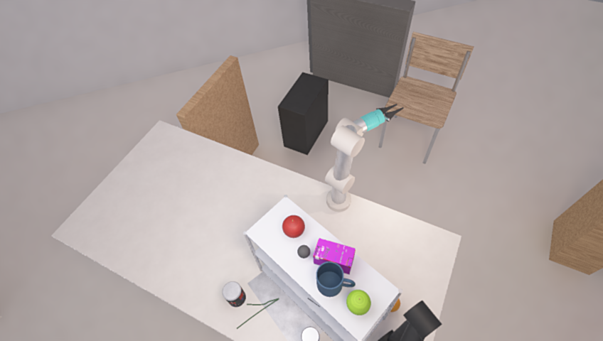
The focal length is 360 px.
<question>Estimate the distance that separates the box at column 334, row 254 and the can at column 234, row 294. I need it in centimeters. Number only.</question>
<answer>51</answer>
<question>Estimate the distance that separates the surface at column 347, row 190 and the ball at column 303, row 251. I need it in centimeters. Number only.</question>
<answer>48</answer>
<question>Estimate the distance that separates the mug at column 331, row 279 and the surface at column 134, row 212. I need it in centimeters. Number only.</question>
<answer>110</answer>
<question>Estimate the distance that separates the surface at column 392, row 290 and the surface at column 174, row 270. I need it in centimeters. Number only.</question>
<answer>95</answer>
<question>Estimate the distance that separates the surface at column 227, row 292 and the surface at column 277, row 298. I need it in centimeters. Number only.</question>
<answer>21</answer>
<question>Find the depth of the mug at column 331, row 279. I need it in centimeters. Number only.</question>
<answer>110</answer>
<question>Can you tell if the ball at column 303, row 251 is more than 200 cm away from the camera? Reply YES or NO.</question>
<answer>NO.</answer>
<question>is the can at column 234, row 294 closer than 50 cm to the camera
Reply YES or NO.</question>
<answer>NO.</answer>
